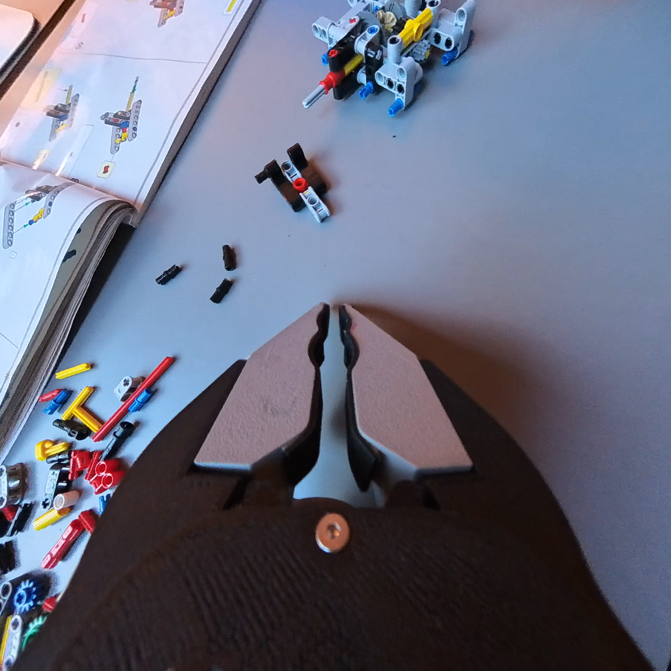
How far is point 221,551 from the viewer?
0.048 meters

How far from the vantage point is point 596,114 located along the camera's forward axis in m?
0.149

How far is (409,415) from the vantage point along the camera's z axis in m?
0.076

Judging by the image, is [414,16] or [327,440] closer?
[327,440]

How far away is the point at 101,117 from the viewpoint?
0.230m

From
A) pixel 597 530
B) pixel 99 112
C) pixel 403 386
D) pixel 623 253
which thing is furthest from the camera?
pixel 99 112

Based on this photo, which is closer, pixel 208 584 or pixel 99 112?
pixel 208 584

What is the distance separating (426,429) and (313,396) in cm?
3.2

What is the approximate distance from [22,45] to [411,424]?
1.737ft

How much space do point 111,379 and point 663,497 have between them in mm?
275

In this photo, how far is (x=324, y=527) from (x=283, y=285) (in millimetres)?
134

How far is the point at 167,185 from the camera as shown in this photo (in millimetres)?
205

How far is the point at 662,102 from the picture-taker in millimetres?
143

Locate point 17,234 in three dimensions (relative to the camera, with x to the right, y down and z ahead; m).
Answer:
(-0.214, -0.068, 0.193)

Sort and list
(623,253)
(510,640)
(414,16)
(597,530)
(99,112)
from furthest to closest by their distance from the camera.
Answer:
(99,112)
(414,16)
(623,253)
(597,530)
(510,640)

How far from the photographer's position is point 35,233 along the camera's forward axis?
18.8 cm

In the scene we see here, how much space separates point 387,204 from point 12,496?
276mm

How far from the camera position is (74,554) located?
156mm

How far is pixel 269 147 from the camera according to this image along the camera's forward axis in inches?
7.58

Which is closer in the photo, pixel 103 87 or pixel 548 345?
pixel 548 345

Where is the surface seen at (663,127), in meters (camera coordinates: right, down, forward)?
(0.163, -0.103, 0.141)

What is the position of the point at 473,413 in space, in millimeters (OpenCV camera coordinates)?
(37, 21, 77)

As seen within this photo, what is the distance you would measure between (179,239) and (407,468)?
19.8 cm
